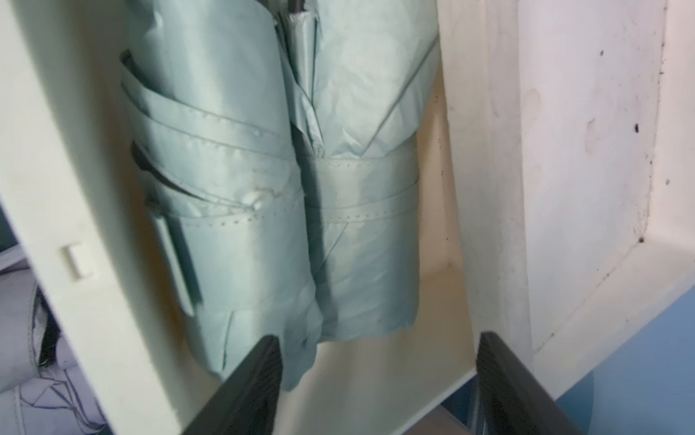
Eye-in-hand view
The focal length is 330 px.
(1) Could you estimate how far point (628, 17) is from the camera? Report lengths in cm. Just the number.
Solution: 15.6
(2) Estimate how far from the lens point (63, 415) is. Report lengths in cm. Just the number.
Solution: 26.5
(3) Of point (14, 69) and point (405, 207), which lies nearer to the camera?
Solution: point (14, 69)
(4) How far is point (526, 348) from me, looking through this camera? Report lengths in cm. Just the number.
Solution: 15.6
